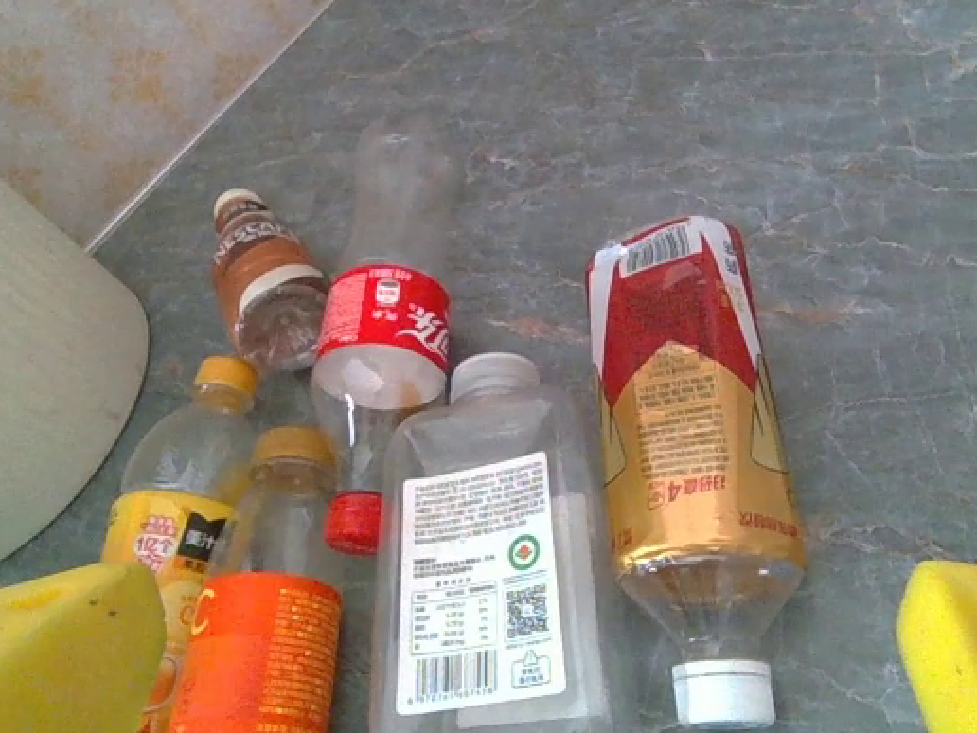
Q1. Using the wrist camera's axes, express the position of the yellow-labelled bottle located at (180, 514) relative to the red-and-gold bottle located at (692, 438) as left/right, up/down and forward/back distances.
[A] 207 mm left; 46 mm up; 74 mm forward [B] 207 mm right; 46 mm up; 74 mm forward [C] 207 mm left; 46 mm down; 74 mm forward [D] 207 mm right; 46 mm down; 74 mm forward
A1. C

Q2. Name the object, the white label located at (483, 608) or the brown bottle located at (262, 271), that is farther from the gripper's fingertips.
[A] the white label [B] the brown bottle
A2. B

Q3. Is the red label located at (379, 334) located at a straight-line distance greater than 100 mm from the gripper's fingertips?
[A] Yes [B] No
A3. A

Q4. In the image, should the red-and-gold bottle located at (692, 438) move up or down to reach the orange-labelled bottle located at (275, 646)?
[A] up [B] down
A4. B

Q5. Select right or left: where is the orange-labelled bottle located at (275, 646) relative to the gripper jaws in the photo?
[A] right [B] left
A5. B

